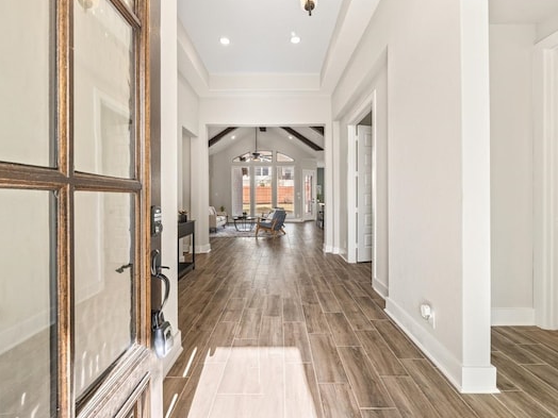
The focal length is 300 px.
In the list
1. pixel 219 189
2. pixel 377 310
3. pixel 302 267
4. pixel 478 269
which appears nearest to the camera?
pixel 478 269

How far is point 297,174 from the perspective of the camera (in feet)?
42.9

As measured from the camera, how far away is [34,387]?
0.56m

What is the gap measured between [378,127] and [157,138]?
9.73 ft

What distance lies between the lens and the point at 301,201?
13.0 metres

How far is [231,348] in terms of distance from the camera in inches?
86.7

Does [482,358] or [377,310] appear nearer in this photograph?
[482,358]

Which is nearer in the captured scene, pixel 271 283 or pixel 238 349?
pixel 238 349

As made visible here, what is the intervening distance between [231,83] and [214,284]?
12.9ft

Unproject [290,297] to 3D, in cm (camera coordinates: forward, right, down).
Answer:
(329, 13, 97)

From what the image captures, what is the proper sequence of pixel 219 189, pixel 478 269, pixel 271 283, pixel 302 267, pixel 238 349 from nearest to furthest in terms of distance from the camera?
pixel 478 269 < pixel 238 349 < pixel 271 283 < pixel 302 267 < pixel 219 189

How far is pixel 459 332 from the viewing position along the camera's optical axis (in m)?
1.72

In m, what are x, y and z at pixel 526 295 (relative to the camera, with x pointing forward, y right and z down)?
(2.54, 2.15, 0.75)

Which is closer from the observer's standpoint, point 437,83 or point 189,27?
point 437,83

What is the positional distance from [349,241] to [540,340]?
2881 mm

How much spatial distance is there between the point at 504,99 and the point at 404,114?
90cm

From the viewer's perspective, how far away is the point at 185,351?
2.18 m

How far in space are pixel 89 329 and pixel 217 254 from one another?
5205 millimetres

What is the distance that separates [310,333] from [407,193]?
1.41 metres

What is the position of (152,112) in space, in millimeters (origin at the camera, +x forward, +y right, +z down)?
(931, -395, -305)

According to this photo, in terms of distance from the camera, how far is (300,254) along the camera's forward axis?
225 inches

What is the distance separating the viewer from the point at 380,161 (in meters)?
3.44

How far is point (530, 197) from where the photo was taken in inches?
99.3
